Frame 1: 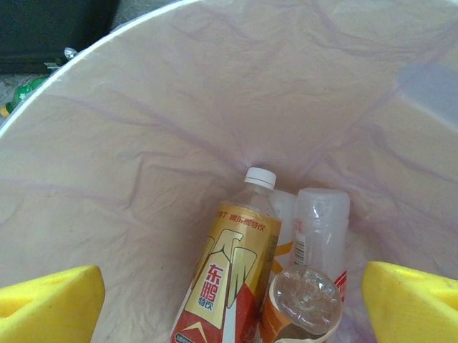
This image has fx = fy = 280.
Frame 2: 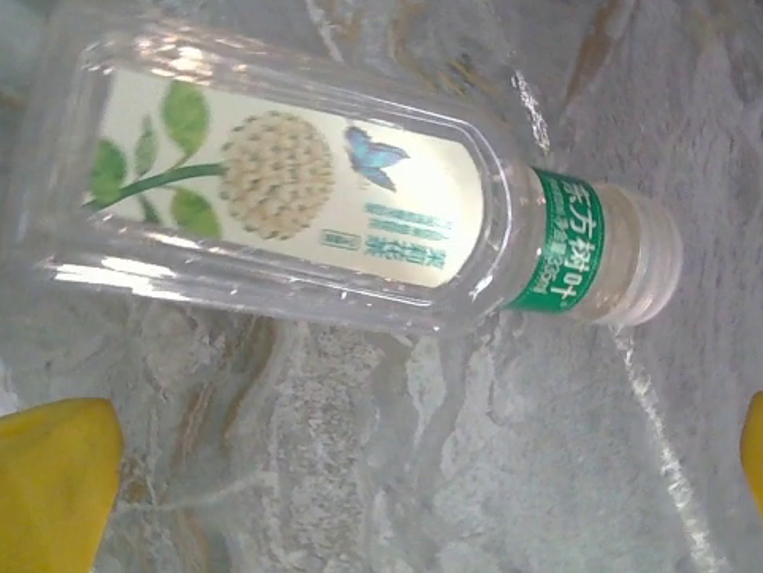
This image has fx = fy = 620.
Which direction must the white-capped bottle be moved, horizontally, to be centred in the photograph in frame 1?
left

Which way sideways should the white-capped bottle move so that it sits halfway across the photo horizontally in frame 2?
right

